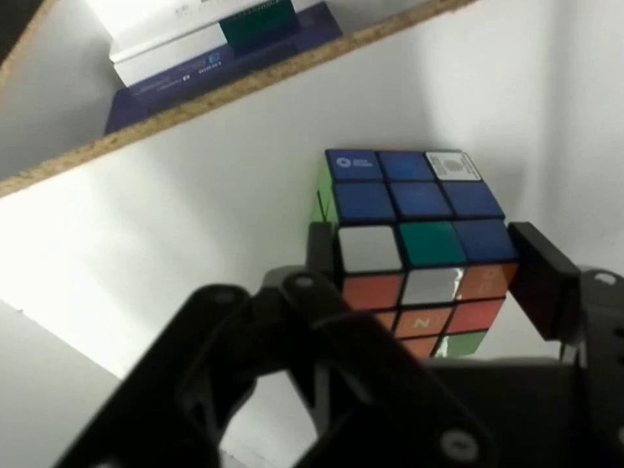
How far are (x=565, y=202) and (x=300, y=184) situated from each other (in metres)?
0.125

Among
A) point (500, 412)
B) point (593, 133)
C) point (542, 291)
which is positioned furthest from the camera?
point (593, 133)

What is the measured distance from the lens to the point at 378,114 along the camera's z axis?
0.174 m

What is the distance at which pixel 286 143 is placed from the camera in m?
0.177

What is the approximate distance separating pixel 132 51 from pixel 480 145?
0.391m

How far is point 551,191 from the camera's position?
20.9cm

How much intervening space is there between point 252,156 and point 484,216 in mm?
86

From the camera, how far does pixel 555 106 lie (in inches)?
7.11

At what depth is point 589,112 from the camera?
0.184m

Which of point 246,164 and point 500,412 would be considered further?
point 246,164

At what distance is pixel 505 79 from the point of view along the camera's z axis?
170 millimetres

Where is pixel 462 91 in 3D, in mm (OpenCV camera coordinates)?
(55, -52, 172)

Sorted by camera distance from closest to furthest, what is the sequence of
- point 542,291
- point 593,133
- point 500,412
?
point 500,412 → point 542,291 → point 593,133

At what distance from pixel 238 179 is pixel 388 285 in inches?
2.95

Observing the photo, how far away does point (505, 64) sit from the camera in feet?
0.546

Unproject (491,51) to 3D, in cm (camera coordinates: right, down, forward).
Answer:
(6.2, -6.4, 16.3)

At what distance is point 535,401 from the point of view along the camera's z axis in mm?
84

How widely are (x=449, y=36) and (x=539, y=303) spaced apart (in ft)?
0.302

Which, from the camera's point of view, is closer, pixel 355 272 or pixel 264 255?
pixel 355 272

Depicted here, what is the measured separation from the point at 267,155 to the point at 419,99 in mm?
60

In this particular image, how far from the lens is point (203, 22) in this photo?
0.461 meters

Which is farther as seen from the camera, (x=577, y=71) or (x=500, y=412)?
(x=577, y=71)

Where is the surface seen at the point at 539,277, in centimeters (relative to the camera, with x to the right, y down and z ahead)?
(6.8, 1.3, 13.8)
